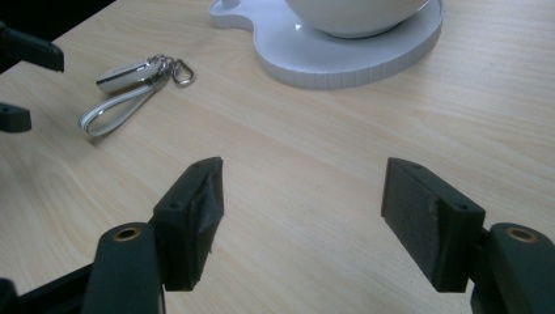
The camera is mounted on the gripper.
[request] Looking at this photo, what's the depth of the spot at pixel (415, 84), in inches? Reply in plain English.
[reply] The spot at pixel (415, 84) appears at a camera distance of 8.3in.
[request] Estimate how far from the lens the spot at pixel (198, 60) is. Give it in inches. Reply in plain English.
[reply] The camera is separated from the spot at pixel (198, 60) by 11.9in.
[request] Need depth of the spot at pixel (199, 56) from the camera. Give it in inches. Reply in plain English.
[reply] The distance from the camera to the spot at pixel (199, 56) is 12.1in.
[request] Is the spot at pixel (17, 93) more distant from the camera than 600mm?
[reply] no
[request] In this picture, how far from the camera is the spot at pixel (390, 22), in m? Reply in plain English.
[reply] In camera coordinates, the spot at pixel (390, 22) has a depth of 0.212m.
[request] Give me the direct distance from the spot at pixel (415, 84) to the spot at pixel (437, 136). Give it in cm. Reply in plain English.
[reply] Taking depth into account, the spot at pixel (415, 84) and the spot at pixel (437, 136) are 5.1cm apart.
